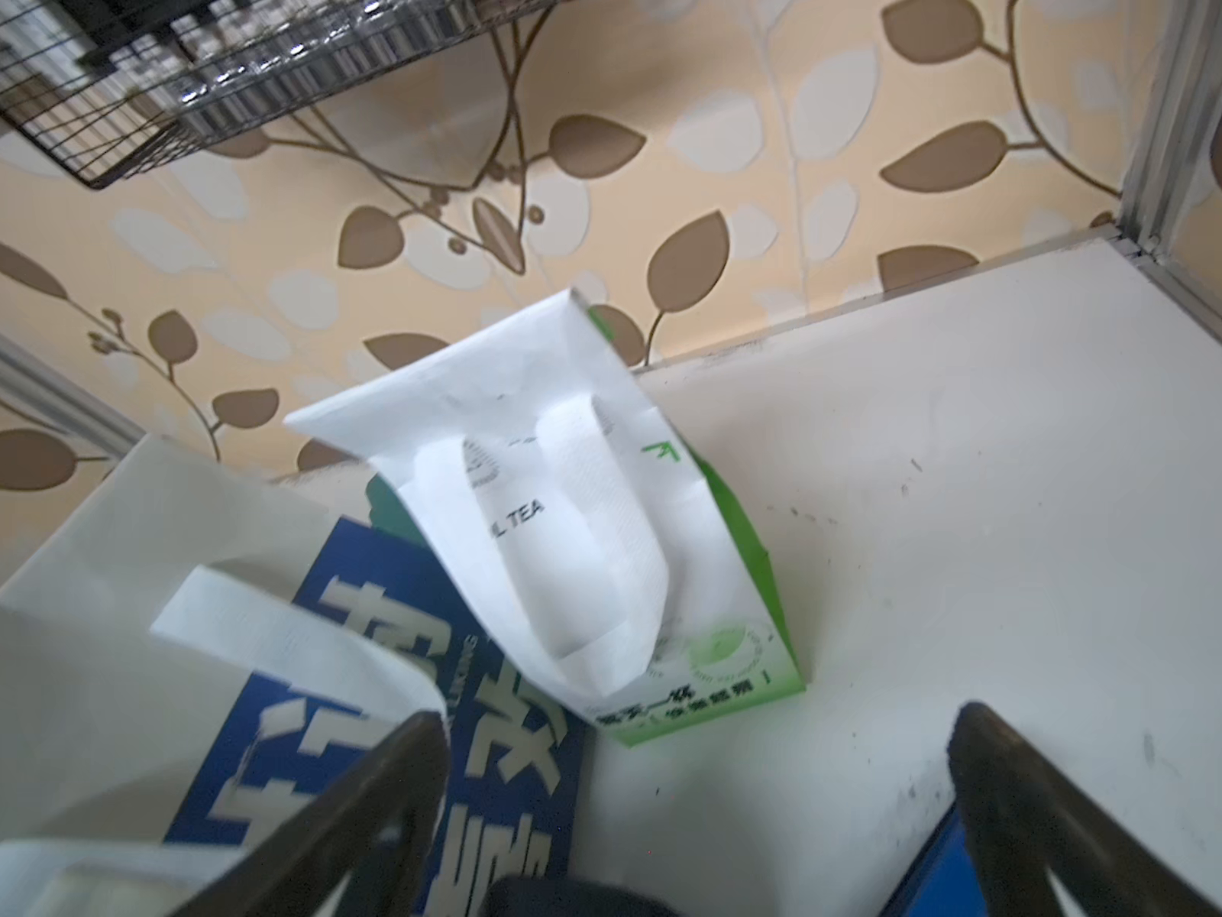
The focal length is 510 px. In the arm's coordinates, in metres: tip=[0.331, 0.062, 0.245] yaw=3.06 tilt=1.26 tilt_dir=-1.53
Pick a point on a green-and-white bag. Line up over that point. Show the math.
Green-and-white bag: at (657, 572)
Spot straight below the gripper: (856, 901)
Gap right in the image ~ -0.048 m
Gap up in the image ~ 0.093 m
Image right, in the arm's axes = (cos(yaw), sin(yaw)) = (cos(3.06), sin(3.06)) = (-0.997, 0.082)
Image up, in the arm's axes = (-sin(yaw), cos(yaw)) = (-0.082, -0.997)
Move = gap right * image right + gap up * image up = -0.048 * (-0.997, 0.082) + 0.093 * (-0.082, -0.997) = (0.040, -0.097) m
New position = tip + move = (0.331, 0.062) + (0.040, -0.097) = (0.371, -0.035) m
Distance to move = sqrt(0.040**2 + (-0.097)**2) = 0.105 m
Lined up before moving (within 0.02 m)? 0.105 >= 0.02, so no
